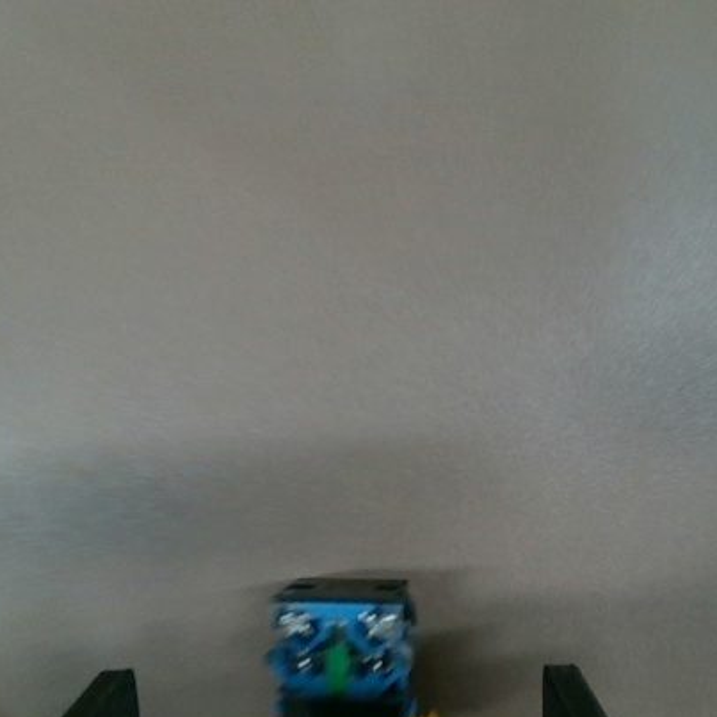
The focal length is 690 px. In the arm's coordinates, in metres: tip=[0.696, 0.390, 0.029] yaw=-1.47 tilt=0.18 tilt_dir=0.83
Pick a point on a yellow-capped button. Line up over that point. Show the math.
Yellow-capped button: at (344, 685)
Going straight down, the gripper lands at: (347, 668)
Error right in the picture ≈ -0.001 m
Error up in the picture ≈ -0.005 m
Picture right, in the arm's axes = (cos(yaw), sin(yaw)) = (cos(-1.47), sin(-1.47)) = (0.101, -0.995)
Picture up, in the arm's axes = (-sin(yaw), cos(yaw)) = (0.995, 0.101)
Move = error right × picture right + error up × picture up = -0.001 × (0.101, -0.995) + (-0.005) × (0.995, 0.101) = (-0.005, 0.000) m
New position = tip + move = (0.696, 0.390) + (-0.005, 0.000) = (0.691, 0.390) m
Distance to move = √((-0.005)² + 0.000²) = 0.005 m
Already lined up (within 0.02 m)? 0.005 < 0.02, so yes
